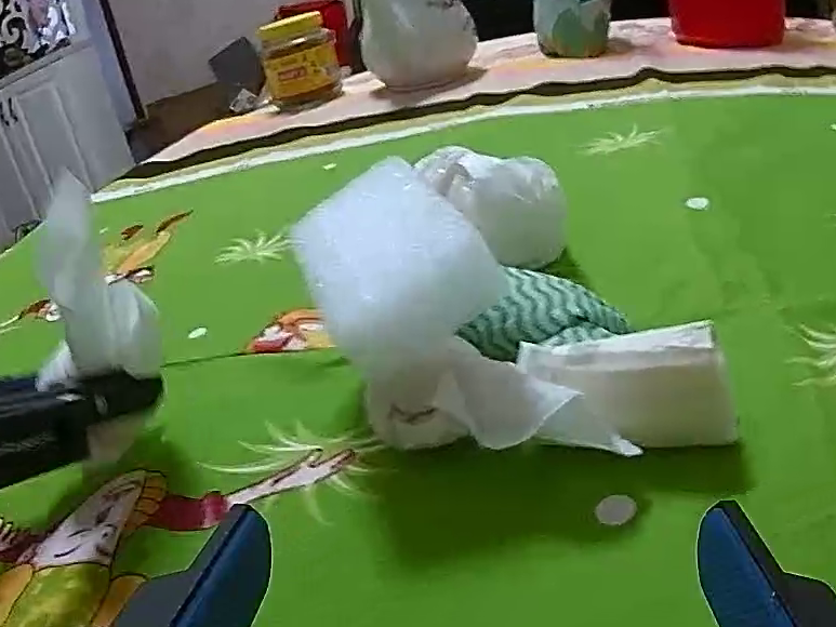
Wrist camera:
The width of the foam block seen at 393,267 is 51 mm.
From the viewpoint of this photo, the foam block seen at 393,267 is 193 mm away.
